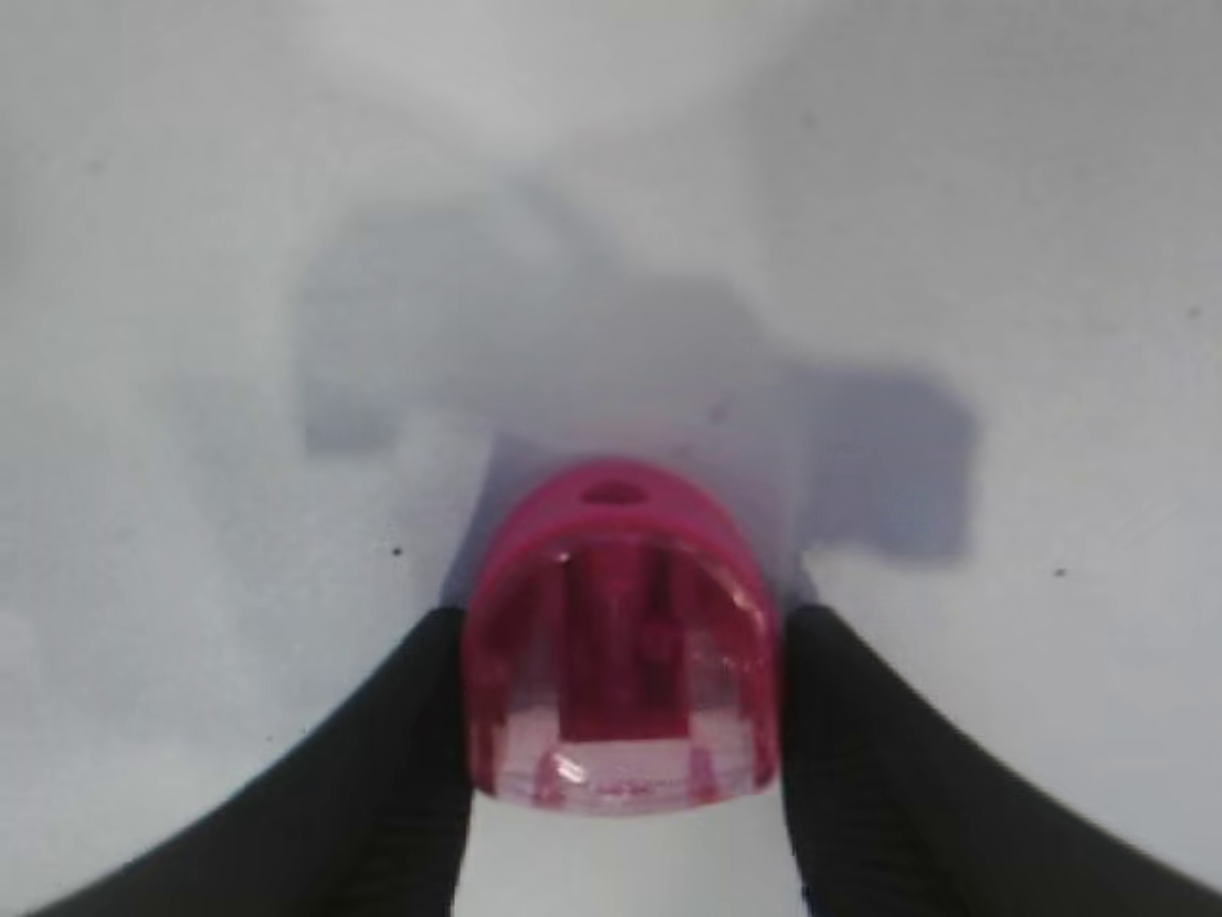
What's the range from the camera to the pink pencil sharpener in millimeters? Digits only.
104
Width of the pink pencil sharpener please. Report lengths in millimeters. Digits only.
35
